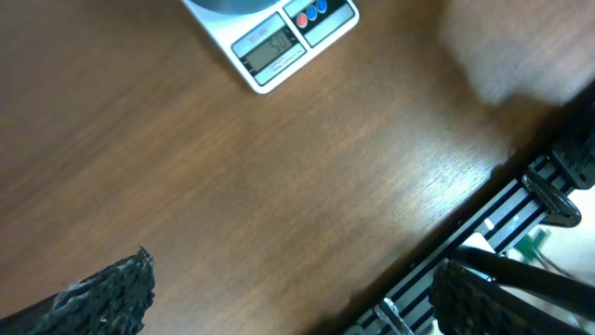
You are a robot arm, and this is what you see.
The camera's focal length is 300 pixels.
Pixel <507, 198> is 1.6 cm above the table.
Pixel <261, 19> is 2.2 cm above the table.
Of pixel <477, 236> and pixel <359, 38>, pixel <477, 236> is higher.
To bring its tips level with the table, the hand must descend 24.9 cm.
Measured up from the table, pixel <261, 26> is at 2.1 cm.
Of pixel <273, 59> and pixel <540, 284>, pixel <273, 59> is lower.
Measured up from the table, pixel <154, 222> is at 0.0 cm.
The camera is 34.5 cm above the table.
